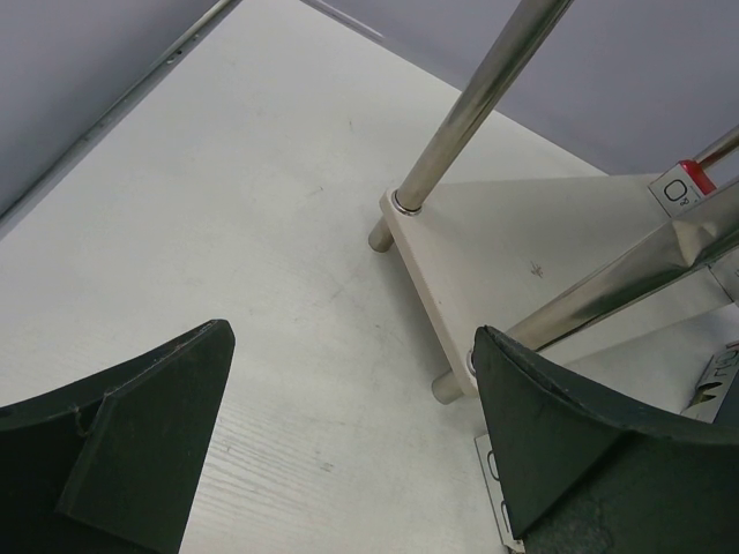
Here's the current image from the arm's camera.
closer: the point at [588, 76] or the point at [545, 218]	the point at [545, 218]
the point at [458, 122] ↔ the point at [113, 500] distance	30.8 cm
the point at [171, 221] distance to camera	38.5 cm
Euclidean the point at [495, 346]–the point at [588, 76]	65.8 cm
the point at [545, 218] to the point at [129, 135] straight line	41.6 cm
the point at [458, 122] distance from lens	32.3 cm
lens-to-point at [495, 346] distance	12.9 cm
